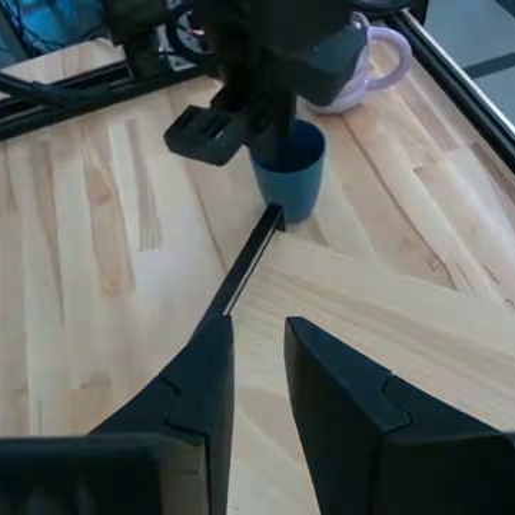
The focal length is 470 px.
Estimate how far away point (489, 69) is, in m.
1.815
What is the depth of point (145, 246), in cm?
55.8
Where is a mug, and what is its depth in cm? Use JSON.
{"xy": [362, 85], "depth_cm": 59.5}
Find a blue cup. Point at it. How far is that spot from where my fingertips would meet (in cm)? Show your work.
Where the fingertips would meet: pixel (270, 336), depth ≈ 10.9 cm
Blue cup: pixel (289, 178), depth ≈ 44.7 cm
Ahead = object depth - fingertip depth = 44.7 - 10.9 = 33.8 cm
Right of the fingertips ≈ 5.1 cm
Down from the fingertips ≈ -9.4 cm
Distance = √(ahead² + right² + down²) = √(33.8² + 5.1² + (-9.4)²) = 35.5 cm
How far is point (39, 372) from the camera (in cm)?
49.4
